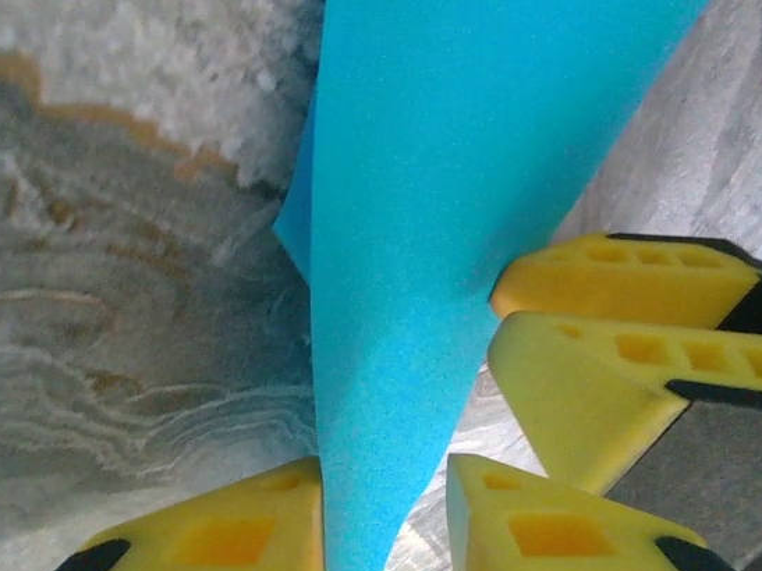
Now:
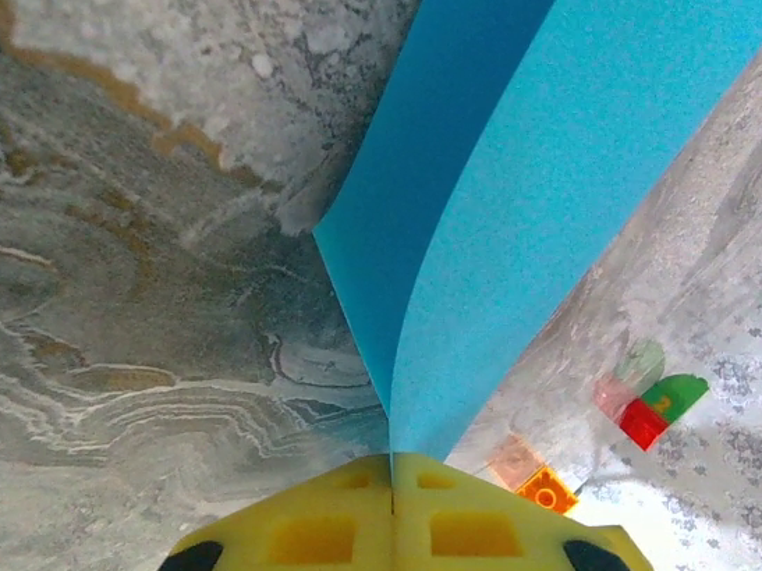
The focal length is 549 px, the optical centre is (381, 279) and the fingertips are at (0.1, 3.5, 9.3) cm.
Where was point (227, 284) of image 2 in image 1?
[261, 295]
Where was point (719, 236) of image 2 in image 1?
[721, 170]
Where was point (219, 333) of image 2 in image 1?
[259, 342]
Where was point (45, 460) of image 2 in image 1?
[117, 487]
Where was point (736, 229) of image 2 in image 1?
[737, 160]
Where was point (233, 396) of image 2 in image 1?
[279, 400]
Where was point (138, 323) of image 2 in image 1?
[184, 345]
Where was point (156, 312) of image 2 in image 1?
[199, 332]
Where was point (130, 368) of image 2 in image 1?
[183, 388]
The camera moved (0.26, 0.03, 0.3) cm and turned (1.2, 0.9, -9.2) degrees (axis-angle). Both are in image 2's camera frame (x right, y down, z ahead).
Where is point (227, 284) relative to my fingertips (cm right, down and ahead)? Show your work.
In image 1: (261, 295)
Lens distortion: small
Without the rotation = (261, 295) rotated by (-1.2, -0.9, 9.2) degrees = (250, 286)
Parallax in x = 250 - 227 = 23 px
Pixels from centre = 250 - 381 = -131 px
Depth = (focal length · move right - pixels from centre · move ahead) / parallax = (549 · 0.26 - (-131) · 0.3) / 23 = (142.74 - (-39.3)) / 23 = 182.04 / 23 = 7.9 cm
Right of the camera = (x - centre x) · depth / focal length = (227 - 381) · 7.9 / 549 = -2.2 cm
Down from the camera = (y - centre y) · depth / focal length = (284 - 279) · 7.9 / 549 = 0.1 cm
Offset = (right, down, depth) - fingertips = (-2.2, 0.1, 7.9) - (0.1, 3.5, 9.3) = (-2.3, -3.4, -1.4) cm
Would closing now pinch that exact spot? no
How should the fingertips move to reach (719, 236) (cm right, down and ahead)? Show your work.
In image 1: (721, 170)
Lens distortion: small
Without the rotation = (721, 170) rotated by (-1.2, -0.9, 9.2) degrees = (720, 237)
Parallax in x = 720 - 719 = 1 px, too small to triangulate
Depth by eye ≈ 25.8 cm
Right of the camera ≈ 16.1 cm
Down from the camera ≈ -2.1 cm
Offset = (right, down, depth) - fingertips = (16.1, -2.1, 25.8) - (0.1, 3.5, 9.3) = (16.0, -5.6, 16.5) cm
Would closing now pinch that exact spot? no
